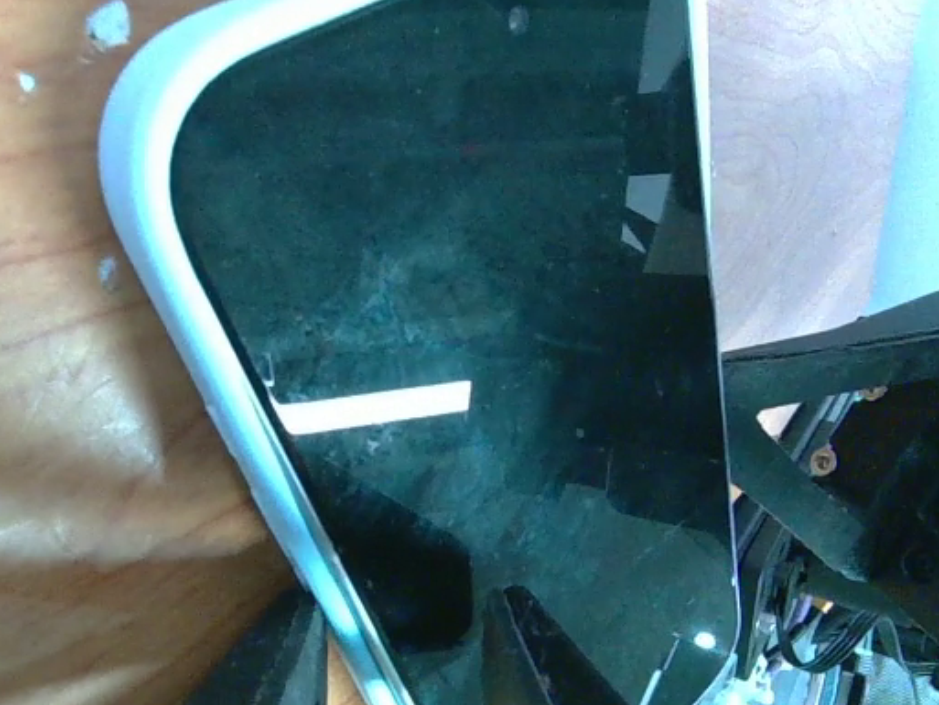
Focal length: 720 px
What's the vertical misalignment between the gripper heading and the phone near (407, 174), seen in the wrist cam?
1: 0.06 metres up 2: 0.06 metres down
1
